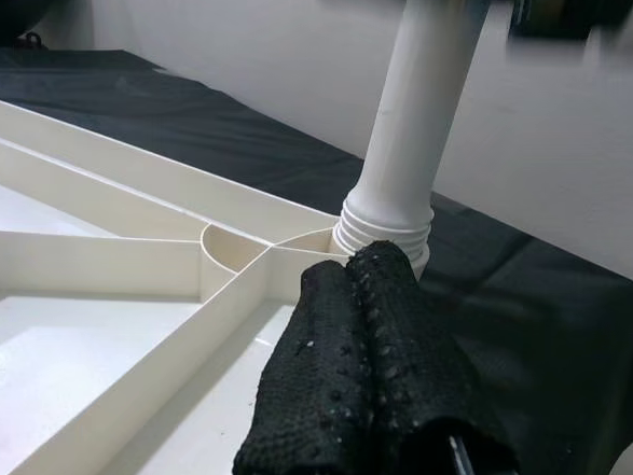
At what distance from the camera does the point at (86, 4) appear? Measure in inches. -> 36.9 in
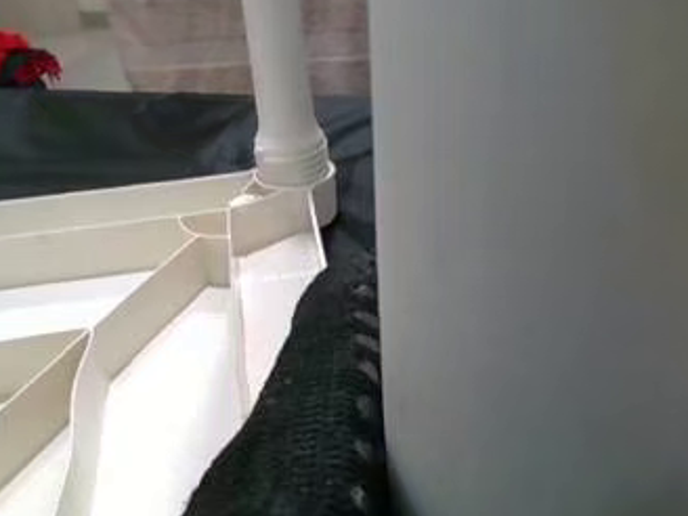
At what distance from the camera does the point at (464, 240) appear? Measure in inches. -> 2.1 in
